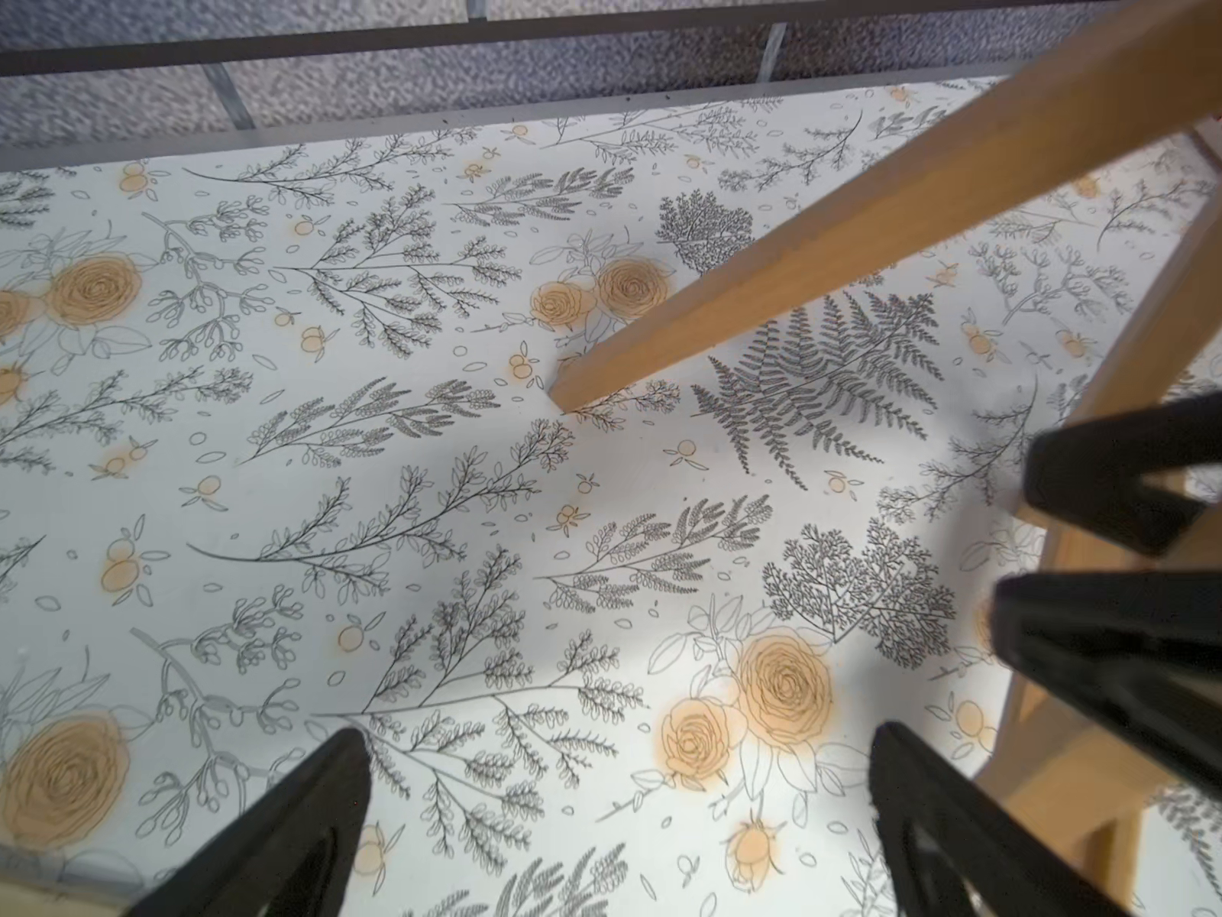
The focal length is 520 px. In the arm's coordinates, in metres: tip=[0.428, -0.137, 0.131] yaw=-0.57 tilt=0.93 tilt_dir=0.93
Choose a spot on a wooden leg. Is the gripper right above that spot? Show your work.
Wooden leg: pixel (1168, 59)
Going straight down, the gripper lands at: (586, 735)
Gap right in the image ≈ 0.080 m
Gap up in the image ≈ 0.090 m
Image right, in the arm's axes = (cos(yaw), sin(yaw)) = (cos(-0.57), sin(-0.57)) = (0.842, -0.540)
Image up, in the arm's axes = (-sin(yaw), cos(yaw)) = (0.540, 0.842)
Move = gap right × image right + gap up × image up = 0.080 × (0.842, -0.540) + 0.090 × (0.540, 0.842) = (0.116, 0.033) m
New position = tip + move = (0.428, -0.137) + (0.116, 0.033) = (0.544, -0.104) m
Length of the move = √(0.116² + 0.033²) = 0.121 m
Lined up (within 0.02 m)? 0.121 ≥ 0.02, so no
